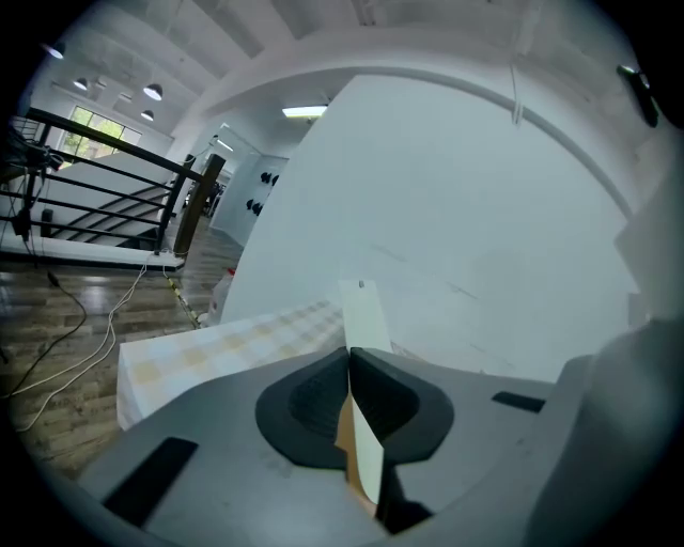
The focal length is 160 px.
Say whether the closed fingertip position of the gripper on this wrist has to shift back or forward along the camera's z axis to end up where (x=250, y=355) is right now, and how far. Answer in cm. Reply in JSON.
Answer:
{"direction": "forward", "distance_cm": 11.6}

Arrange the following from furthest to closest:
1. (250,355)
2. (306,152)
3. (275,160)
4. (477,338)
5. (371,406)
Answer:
(275,160) > (306,152) > (477,338) > (250,355) > (371,406)

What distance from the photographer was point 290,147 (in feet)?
9.852

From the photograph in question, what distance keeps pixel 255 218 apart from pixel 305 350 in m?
3.929

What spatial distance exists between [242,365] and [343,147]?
890 millimetres

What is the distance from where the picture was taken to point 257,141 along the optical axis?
3165mm

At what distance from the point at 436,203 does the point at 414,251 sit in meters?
0.208

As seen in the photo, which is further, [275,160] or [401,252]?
[275,160]

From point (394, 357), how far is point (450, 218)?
1.995 ft

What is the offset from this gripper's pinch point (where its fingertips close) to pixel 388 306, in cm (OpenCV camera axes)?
(15.2, 7.4, 46.6)

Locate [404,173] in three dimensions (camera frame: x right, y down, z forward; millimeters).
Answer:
(241, -400, 576)

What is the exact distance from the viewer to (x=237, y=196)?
3688 mm

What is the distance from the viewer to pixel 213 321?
3.247 feet

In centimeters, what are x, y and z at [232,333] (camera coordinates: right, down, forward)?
(-20.2, 11.2, 24.4)

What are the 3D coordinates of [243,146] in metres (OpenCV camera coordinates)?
(-2.682, -3.291, 3.188)

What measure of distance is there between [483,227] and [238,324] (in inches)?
31.26

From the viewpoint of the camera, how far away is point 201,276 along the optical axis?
5.476 ft

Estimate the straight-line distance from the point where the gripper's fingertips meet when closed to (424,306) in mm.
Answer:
513

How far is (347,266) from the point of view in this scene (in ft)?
2.072

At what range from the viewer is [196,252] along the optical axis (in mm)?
2100

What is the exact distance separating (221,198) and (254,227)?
4180 millimetres

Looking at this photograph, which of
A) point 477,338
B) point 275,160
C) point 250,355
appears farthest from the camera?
point 275,160

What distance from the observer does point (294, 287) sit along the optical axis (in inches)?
27.72

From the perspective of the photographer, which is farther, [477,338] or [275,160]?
[275,160]

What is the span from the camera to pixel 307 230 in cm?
69.9

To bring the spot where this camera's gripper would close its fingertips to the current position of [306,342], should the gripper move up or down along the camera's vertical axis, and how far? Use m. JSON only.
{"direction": "down", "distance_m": 0.105}

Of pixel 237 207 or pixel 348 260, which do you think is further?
pixel 237 207
